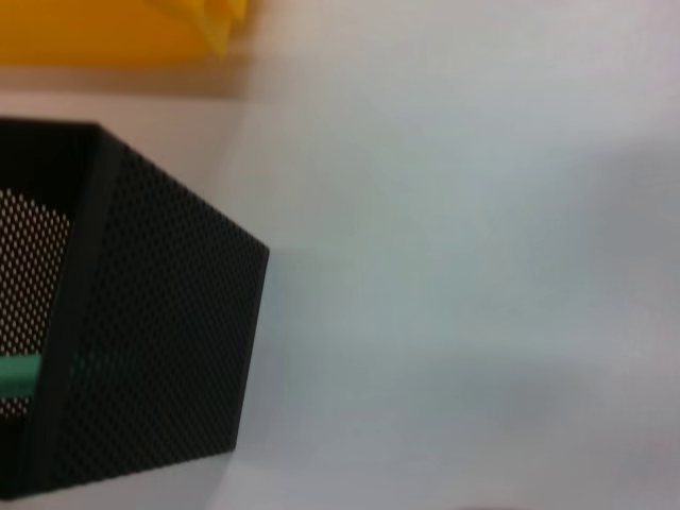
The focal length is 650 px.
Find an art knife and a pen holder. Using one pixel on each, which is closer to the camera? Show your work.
Art knife: pixel (19, 374), depth: about 18.1 cm
Pen holder: pixel (150, 320), depth: about 16.0 cm
Comparison: 16.0 < 18.1
Closer to the camera: pen holder
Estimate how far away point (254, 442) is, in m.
0.219
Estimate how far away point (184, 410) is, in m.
0.182
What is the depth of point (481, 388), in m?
0.207
